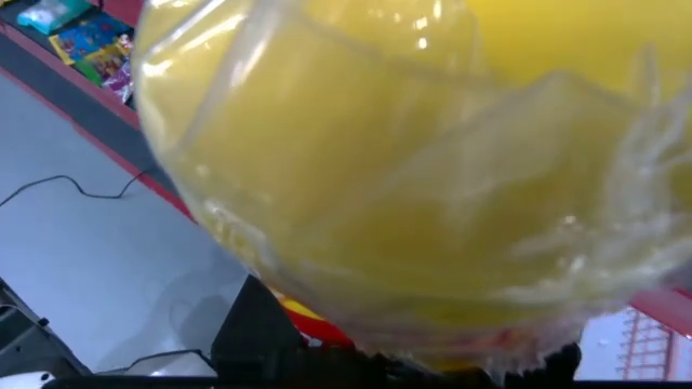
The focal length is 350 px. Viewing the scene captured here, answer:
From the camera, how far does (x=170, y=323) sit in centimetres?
116.2

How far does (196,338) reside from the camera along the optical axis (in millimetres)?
1140

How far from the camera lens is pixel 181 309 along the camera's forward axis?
1.182 meters

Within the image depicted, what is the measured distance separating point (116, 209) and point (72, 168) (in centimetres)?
29.0

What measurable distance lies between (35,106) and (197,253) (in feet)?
3.505

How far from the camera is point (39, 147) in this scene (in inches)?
57.80

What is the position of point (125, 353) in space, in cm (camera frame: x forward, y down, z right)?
(112.1, 49.7, -69.2)

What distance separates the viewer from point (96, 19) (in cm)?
108.1

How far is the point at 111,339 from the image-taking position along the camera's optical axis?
3.741 ft

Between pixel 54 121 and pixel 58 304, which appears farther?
pixel 54 121

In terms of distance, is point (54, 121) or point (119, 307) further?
point (54, 121)

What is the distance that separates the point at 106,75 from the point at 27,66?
0.920 meters

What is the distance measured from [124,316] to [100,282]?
0.160 metres

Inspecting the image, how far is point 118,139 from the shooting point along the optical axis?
1.355 metres

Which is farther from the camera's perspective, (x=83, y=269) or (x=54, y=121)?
(x=54, y=121)

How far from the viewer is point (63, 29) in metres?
1.051

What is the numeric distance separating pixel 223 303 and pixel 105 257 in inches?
18.47

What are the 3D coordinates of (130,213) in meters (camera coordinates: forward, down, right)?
(1.338, 0.067, -0.809)

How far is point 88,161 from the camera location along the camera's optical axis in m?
1.440

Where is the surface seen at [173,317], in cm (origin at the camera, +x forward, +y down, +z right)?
(117.1, 39.9, -56.6)

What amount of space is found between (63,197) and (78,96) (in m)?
0.422
